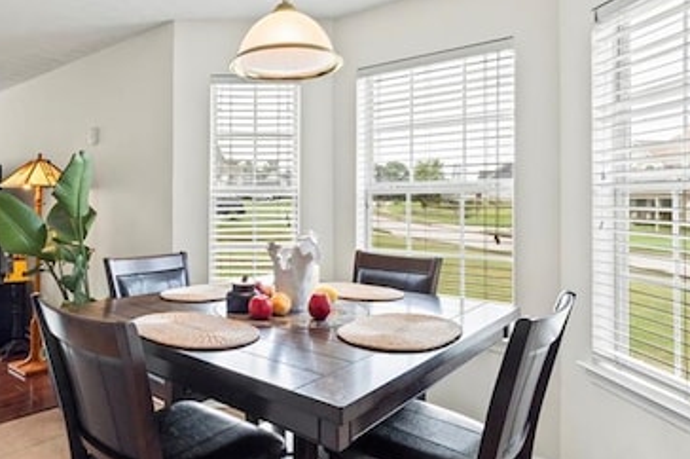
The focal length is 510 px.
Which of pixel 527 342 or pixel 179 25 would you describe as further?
pixel 179 25

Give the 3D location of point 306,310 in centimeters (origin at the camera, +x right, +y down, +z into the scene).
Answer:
(-17, 31, 201)

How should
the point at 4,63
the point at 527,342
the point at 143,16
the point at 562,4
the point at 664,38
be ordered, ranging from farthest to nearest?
the point at 4,63 → the point at 143,16 → the point at 562,4 → the point at 664,38 → the point at 527,342

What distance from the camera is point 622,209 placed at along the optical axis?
2.33m

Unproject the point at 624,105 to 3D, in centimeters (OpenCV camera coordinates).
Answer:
(110, -51, 230)

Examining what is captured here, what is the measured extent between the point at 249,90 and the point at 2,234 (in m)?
1.83

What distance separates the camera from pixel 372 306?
6.94 feet

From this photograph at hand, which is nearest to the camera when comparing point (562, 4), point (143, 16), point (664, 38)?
point (664, 38)

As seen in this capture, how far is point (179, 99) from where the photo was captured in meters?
3.19

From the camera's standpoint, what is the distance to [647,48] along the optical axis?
2.18 metres

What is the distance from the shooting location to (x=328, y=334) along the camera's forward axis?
1.68 meters

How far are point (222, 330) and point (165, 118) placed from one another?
2.11 metres

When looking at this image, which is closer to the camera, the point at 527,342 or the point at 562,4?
the point at 527,342

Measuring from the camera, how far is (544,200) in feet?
8.84

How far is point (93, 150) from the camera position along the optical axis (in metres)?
3.77

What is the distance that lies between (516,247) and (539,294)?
248 millimetres

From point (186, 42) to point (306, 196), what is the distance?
1292mm

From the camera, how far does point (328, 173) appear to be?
11.1 ft

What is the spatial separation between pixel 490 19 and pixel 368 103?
2.66ft

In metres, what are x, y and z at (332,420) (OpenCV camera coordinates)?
(-0.04, 0.40, 1.12)

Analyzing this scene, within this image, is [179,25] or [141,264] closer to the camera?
[141,264]

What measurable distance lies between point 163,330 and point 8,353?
3.20 meters

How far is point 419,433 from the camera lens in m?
1.61
